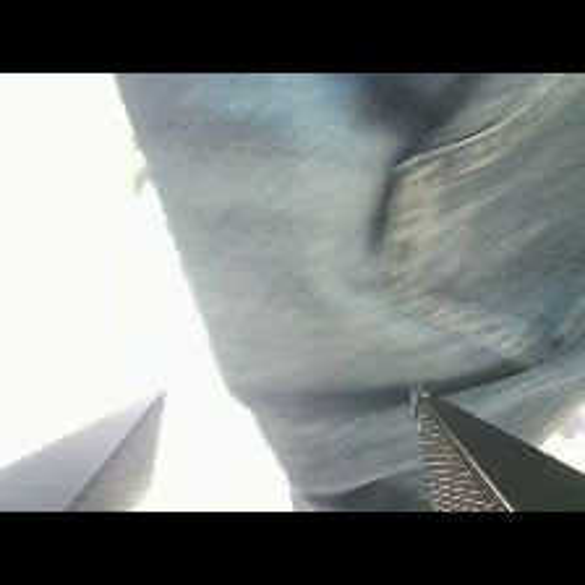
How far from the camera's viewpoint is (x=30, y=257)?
0.252 meters
